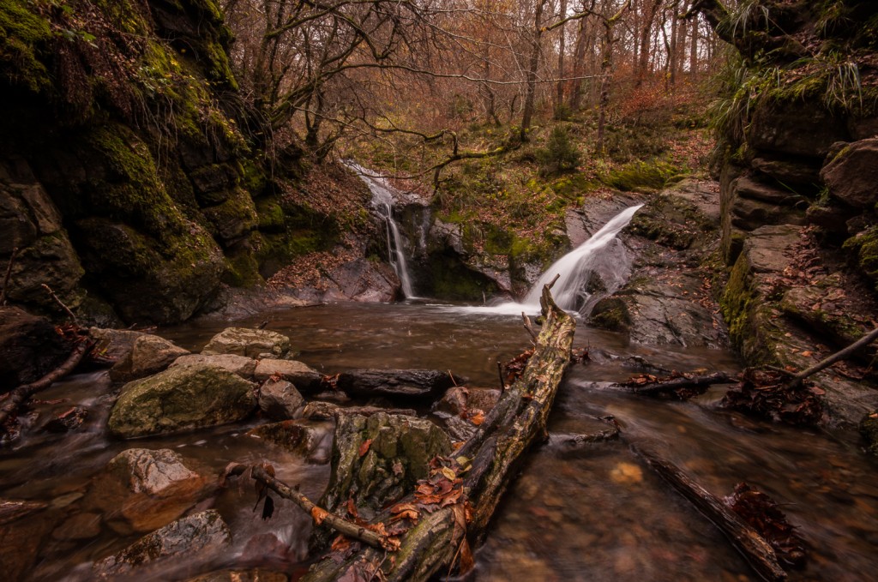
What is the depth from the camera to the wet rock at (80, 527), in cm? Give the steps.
Opposite edges: (52, 532), (101, 524)
Actual size parallel to the image plane ≈ 28.5 cm
Apparent size = sqrt((101 - 52)^2 + (532 - 524)^2) = 50 px
Focal length ≈ 380 px
Distance = focal length * actual size / apparent size = 380 * 28.5 / 50 = 216.6 cm
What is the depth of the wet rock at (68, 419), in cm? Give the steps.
Opposite edges: (47, 432), (87, 409)
Actual size parallel to the image plane ≈ 39.0 cm
Apparent size = sqrt((87 - 47)^2 + (432 - 409)^2) = 46 px
Distance = focal length * actual size / apparent size = 380 * 39.0 / 46 = 322.2 cm
